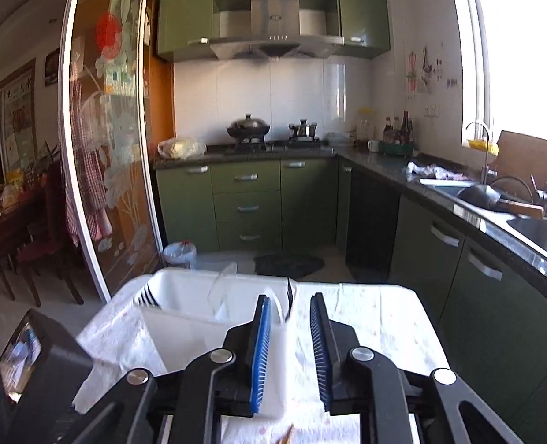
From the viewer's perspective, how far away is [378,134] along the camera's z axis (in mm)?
2070

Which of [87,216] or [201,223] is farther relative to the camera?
[201,223]

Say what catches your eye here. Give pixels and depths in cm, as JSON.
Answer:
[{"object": "holder", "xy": [183, 314], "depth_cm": 20.0}]

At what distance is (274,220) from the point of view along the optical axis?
1956 mm

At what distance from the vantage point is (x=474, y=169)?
3.664ft

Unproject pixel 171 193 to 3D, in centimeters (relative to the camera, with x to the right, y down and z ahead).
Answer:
(-72.1, -21.0, 182.7)

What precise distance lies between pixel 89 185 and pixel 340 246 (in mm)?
1632

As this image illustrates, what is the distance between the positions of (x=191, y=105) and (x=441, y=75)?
1932 millimetres

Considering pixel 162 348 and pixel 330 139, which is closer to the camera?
pixel 162 348

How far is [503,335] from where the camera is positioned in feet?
1.31

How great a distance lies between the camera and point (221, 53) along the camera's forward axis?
70.95 inches

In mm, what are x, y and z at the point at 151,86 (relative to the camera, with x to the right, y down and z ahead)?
(-904, -1011, 1688)

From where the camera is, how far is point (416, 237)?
850 mm

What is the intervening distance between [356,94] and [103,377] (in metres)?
2.52

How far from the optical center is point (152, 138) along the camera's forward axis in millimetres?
1776

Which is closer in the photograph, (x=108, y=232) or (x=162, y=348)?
(x=162, y=348)

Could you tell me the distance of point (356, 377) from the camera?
0.07m

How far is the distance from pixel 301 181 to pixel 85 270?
6.355ft
